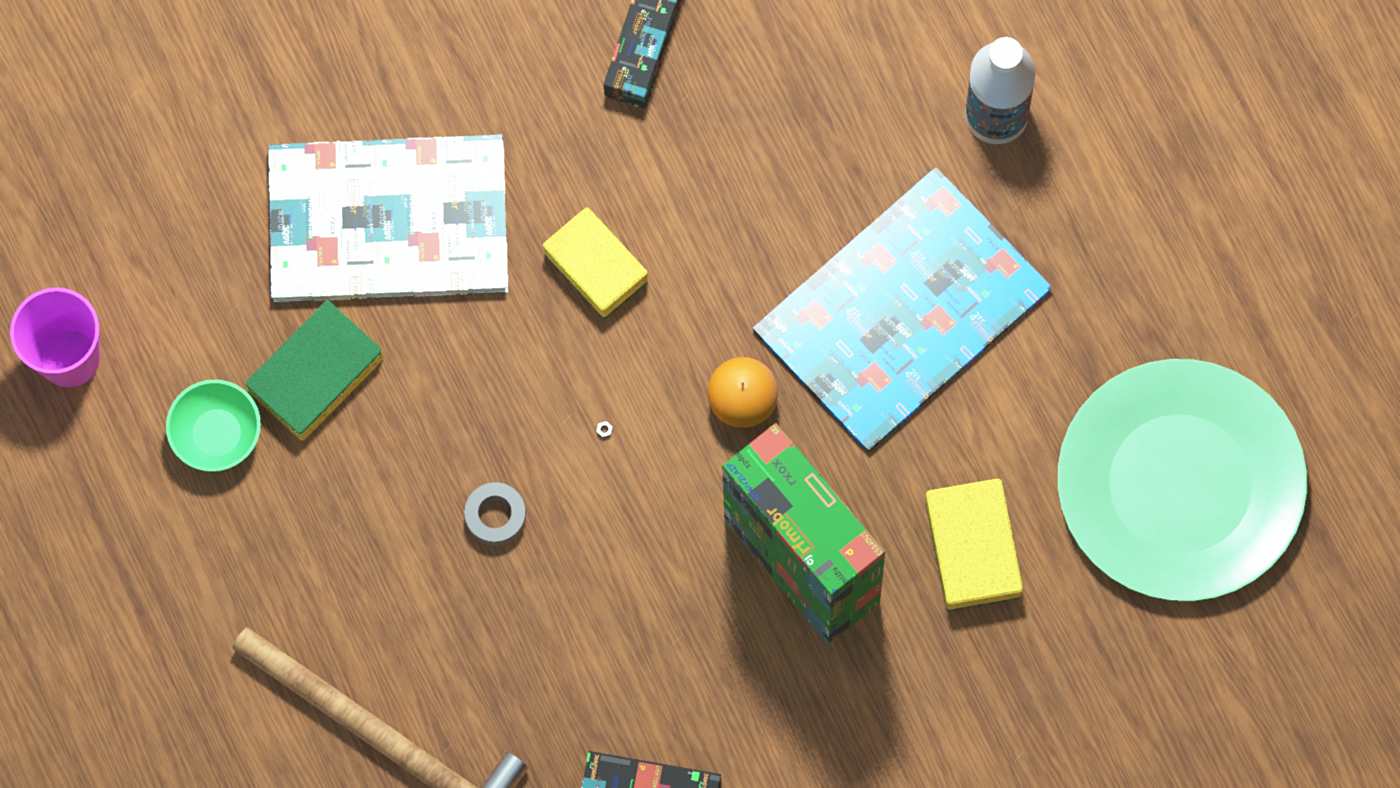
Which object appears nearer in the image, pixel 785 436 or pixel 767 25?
pixel 785 436

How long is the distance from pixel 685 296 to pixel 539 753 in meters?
0.467

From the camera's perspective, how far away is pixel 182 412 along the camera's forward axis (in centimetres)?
450.6

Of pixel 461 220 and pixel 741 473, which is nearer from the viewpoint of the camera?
pixel 741 473

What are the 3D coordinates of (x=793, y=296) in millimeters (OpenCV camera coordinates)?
(90, -94, 4533)

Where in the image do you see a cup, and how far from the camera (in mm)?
(57, 336), 4540 mm

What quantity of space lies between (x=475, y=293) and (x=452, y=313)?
0.097ft

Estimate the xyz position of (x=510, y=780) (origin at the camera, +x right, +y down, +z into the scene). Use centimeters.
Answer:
(-17.7, 36.1, 440.3)

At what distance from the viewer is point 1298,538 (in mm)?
4476

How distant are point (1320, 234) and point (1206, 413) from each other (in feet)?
0.701

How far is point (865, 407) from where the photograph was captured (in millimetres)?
4503

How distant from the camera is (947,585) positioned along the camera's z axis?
4435 millimetres

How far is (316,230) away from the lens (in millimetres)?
4549

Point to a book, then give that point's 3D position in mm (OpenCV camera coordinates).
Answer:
(902, 309), at (194, -81, 4528)

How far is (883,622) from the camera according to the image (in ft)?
14.635

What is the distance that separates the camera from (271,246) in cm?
454.6

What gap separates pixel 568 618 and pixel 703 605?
12.8cm

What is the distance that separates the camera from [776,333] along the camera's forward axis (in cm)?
452.3
